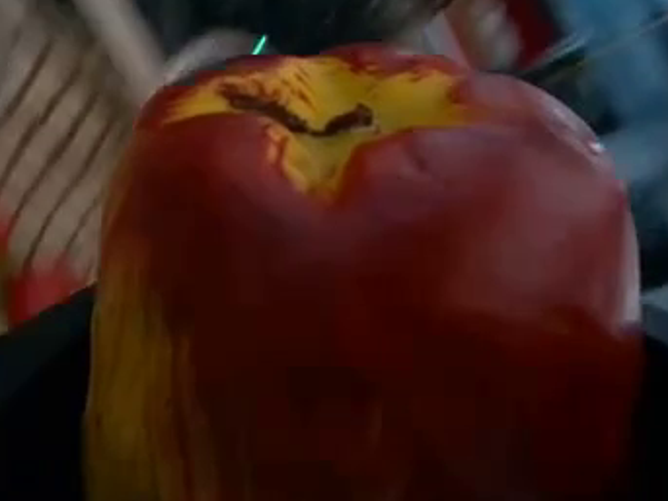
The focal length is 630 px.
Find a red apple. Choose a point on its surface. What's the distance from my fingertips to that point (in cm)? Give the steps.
Where the fingertips would meet: at (351, 304), depth ≈ 11.0 cm
Red apple: at (361, 295), depth ≈ 6.6 cm
Ahead = object depth − fingertip depth = 6.6 − 11.0 = -4.4 cm
Right of the fingertips ≈ -0.3 cm
Down from the fingertips ≈ -0.8 cm
Straight-line distance = √(ahead² + right² + down²) = √((-4.4)² + (-0.3)² + (-0.8)²) = 4.5 cm
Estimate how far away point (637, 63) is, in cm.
377.2
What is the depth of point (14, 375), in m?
0.067
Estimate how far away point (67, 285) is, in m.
0.464
